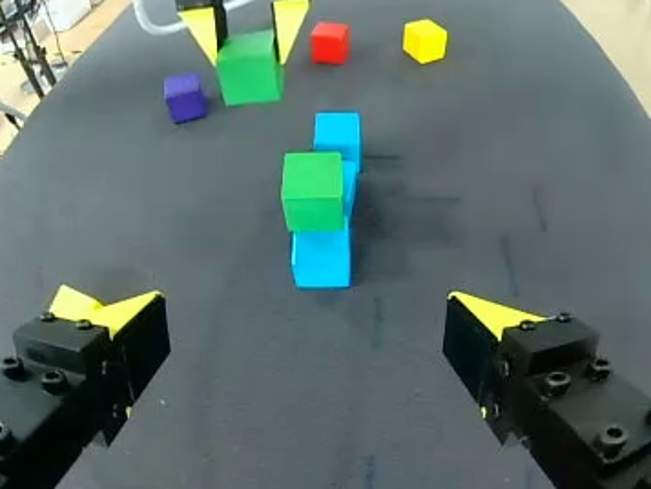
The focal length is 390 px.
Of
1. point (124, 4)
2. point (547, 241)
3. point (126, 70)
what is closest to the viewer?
point (547, 241)

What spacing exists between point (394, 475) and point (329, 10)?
1.500 feet

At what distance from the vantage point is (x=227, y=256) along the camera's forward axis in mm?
234

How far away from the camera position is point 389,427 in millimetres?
178

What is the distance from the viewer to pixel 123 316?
0.086 meters

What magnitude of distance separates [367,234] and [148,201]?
0.510 ft

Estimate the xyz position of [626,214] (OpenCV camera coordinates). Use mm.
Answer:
(230, -9, 230)

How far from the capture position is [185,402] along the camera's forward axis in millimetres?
186

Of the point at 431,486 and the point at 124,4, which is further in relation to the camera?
the point at 124,4

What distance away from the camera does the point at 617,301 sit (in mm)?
198

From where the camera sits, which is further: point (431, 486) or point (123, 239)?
point (123, 239)

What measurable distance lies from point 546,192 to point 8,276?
406 millimetres

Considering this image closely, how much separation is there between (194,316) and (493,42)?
39.0 centimetres

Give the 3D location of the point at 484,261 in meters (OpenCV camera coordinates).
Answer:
(0.096, 0.014, 0.223)

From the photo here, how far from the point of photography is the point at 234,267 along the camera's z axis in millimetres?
229

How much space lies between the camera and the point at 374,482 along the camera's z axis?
0.163m

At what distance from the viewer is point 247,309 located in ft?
0.706

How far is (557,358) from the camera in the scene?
65mm

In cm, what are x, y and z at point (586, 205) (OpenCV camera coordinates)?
(19.2, -1.9, 23.7)

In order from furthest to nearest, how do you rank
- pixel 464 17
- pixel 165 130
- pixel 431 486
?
pixel 464 17, pixel 165 130, pixel 431 486

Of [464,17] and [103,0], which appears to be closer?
[464,17]

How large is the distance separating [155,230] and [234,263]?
0.208ft

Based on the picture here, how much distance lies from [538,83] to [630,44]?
2.607 meters
